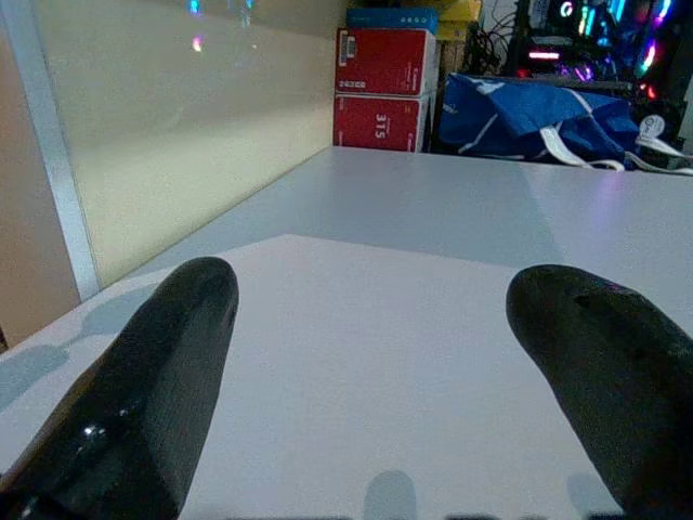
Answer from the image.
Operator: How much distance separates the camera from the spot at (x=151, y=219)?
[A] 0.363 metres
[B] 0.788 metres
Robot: [A]
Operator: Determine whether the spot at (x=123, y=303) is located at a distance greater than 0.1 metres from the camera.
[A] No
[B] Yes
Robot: [B]
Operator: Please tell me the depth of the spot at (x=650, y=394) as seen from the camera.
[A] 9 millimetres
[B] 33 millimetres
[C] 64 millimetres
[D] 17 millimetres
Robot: [C]
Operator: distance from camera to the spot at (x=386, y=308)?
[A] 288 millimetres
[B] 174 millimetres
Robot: [A]
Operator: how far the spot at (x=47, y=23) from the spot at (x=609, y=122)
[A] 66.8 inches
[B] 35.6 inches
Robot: [B]
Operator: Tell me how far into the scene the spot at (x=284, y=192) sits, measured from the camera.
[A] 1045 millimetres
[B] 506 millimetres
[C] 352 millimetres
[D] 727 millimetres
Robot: [B]
